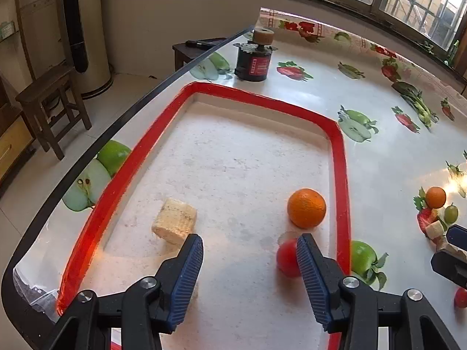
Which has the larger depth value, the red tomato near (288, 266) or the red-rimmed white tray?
the red-rimmed white tray

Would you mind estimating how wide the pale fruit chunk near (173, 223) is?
0.03 meters

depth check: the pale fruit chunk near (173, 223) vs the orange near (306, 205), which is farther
the orange

